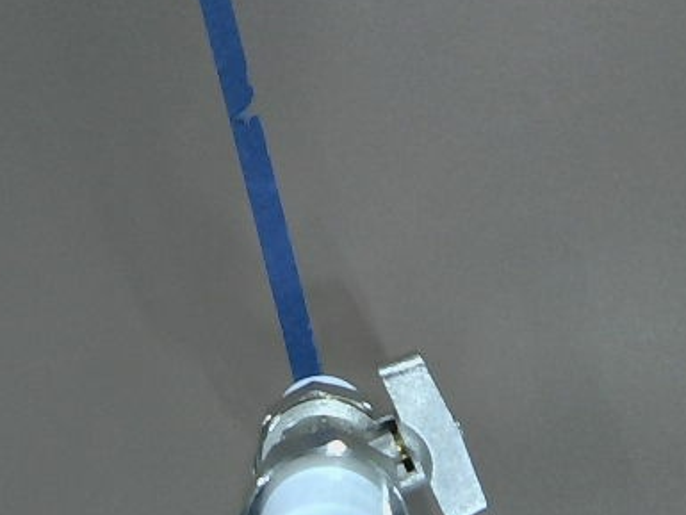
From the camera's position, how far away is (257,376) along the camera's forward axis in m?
0.275

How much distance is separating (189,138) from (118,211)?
0.034 meters

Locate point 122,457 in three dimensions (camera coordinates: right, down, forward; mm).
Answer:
(-75, 68, 279)

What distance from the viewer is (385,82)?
260mm

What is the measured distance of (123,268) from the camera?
26.9 centimetres

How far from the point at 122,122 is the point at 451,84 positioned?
10.6 centimetres

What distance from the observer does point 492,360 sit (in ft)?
0.901

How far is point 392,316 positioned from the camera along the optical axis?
0.272 metres

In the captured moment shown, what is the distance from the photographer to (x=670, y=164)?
26.6cm

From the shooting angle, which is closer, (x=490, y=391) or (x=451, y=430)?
(x=451, y=430)

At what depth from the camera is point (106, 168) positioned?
26.3cm

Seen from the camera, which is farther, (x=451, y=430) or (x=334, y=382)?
(x=334, y=382)

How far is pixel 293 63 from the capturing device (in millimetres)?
259

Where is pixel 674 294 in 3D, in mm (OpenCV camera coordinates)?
(106, 12, 272)

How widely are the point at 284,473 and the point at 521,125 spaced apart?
0.131 m

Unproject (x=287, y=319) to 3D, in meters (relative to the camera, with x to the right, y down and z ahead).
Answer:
(-0.018, 0.020, 0.272)

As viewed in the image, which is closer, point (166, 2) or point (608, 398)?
point (166, 2)

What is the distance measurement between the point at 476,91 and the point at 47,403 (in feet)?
0.577

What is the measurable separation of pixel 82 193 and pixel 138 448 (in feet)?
0.289

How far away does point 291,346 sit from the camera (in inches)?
10.75

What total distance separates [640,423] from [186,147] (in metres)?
0.173
